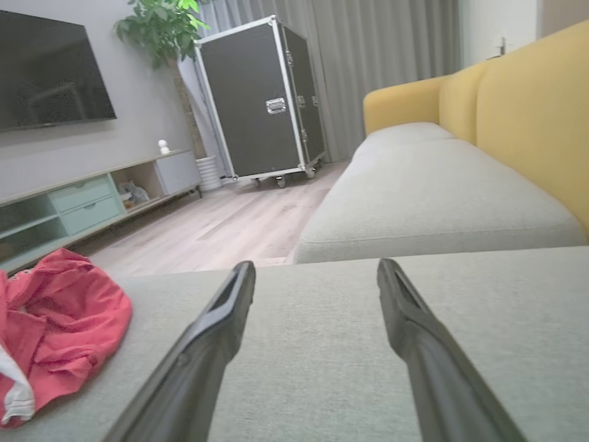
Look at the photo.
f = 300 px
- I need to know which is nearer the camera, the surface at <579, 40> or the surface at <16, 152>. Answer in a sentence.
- Comparing how far the surface at <579, 40> and the surface at <16, 152> are from the camera, the nearer is the surface at <579, 40>.
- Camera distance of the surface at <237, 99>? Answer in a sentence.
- The surface at <237, 99> has a depth from the camera of 8.7 feet.
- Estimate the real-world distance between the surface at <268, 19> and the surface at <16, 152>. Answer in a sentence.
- The Euclidean distance from the surface at <268, 19> to the surface at <16, 152> measures 6.4 feet.
